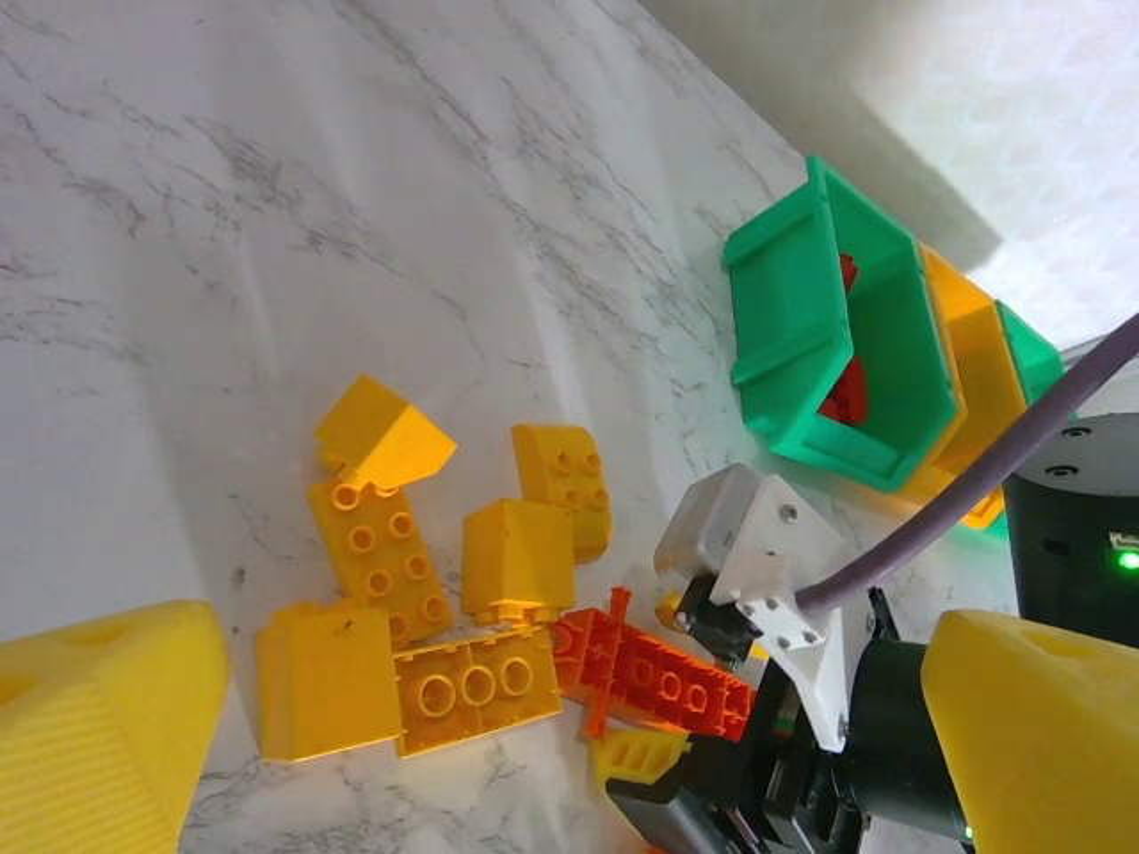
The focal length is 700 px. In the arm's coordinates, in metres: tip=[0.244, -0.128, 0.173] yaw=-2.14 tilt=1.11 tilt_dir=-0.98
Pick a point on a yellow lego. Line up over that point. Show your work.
Yellow lego: pixel (378, 440)
Where the gripper would land: (237, 699)
Gap right in the picture ~ 0.020 m
Gap up in the picture ~ 0.080 m
Picture right, in the arm's axes = (cos(yaw), sin(yaw)) = (cos(-2.14), sin(-2.14)) = (-0.539, -0.842)
Picture up, in the arm's axes = (-sin(yaw), cos(yaw)) = (0.842, -0.539)
Move = gap right * picture right + gap up * picture up = 0.020 * (-0.539, -0.842) + 0.080 * (0.842, -0.539) = (0.057, -0.060) m
Goal = tip + move = (0.244, -0.128) + (0.057, -0.060) = (0.301, -0.188) m
Length of the move = sqrt(0.057**2 + (-0.060)**2) = 0.083 m
Already lined up (within 0.02 m)? 0.083 >= 0.02, so no
